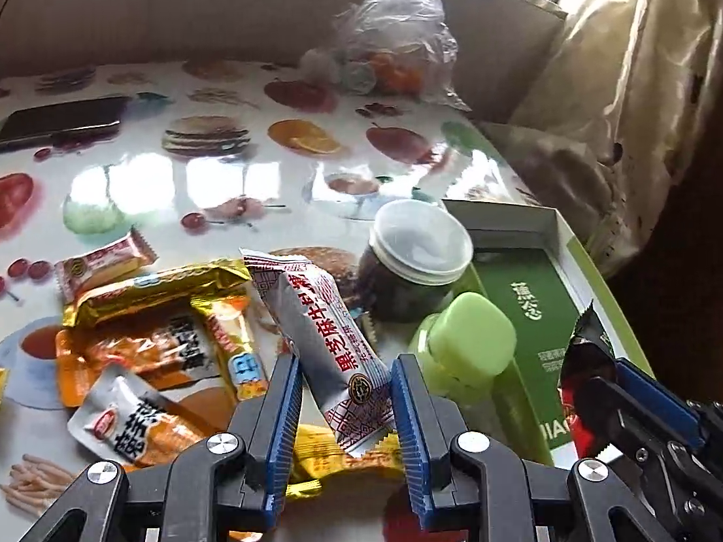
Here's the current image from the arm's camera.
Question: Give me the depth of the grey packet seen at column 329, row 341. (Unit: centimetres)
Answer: Approx. 11.6 cm

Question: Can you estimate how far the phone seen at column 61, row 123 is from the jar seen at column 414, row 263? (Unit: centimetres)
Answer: Approx. 39.3 cm

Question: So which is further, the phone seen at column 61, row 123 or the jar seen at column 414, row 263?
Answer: The phone

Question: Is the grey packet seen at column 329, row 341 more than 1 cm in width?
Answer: Yes

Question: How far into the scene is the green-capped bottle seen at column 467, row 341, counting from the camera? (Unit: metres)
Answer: Approx. 0.205 m

